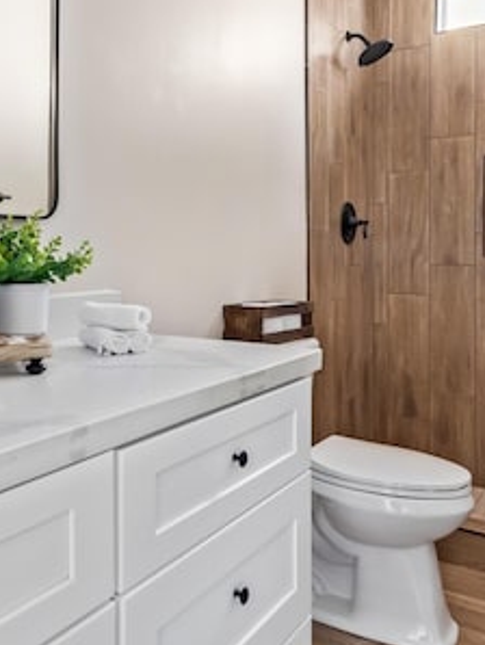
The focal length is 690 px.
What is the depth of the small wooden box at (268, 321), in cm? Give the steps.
Opposite edges: (222, 321), (312, 321)
Physical span ~ 27.7 cm
Span in the image = 312 - 222 = 90 px
Depth = focal length * physical span / span in the image = 690 * 27.7 / 90 = 212.4 cm
